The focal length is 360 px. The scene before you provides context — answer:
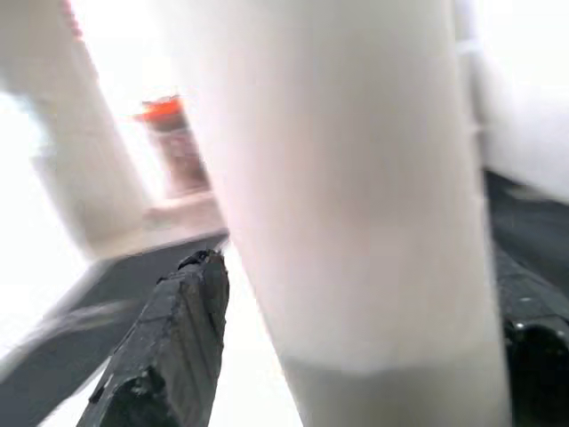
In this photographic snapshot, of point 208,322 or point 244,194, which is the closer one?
point 244,194

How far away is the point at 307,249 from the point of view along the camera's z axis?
0.054 meters

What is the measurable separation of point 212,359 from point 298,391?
0.83 inches

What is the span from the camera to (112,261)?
0.671 m

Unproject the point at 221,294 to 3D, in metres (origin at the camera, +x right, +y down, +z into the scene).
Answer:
(-0.016, 0.021, 0.089)

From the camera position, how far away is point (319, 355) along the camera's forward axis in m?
0.059

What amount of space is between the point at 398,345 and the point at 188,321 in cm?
4.0

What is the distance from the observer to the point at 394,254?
53 millimetres

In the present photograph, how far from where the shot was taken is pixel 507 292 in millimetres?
63

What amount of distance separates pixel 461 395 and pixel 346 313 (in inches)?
0.95

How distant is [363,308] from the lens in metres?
0.054

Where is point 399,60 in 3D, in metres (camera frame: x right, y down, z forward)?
(0.015, -0.020, 0.048)

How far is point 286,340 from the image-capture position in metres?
0.061

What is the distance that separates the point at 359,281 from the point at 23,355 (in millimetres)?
509

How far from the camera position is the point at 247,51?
0.045m

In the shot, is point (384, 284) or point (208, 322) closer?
point (384, 284)

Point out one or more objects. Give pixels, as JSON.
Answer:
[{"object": "leg", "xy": [356, 197]}]
